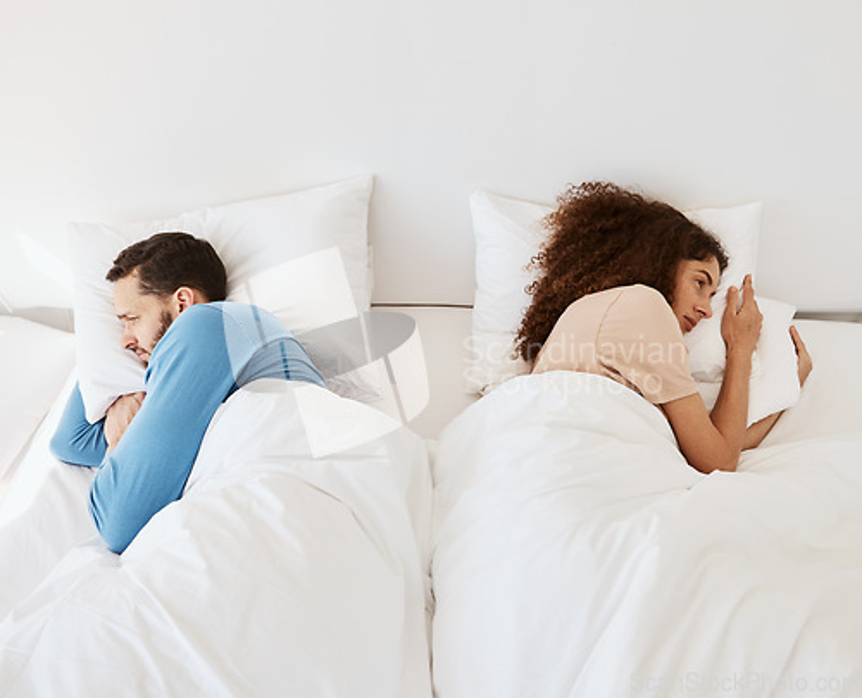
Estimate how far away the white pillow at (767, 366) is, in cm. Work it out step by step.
Opposite edges: (757, 297), (756, 423)
Actual span ≈ 24.8 cm
Span in pixels = sqrt((757 - 756)^2 + (423 - 297)^2) = 126 px
Focal length ≈ 680 px
Depth = focal length * actual span / span in pixels = 680 * 24.8 / 126 = 133.8 cm
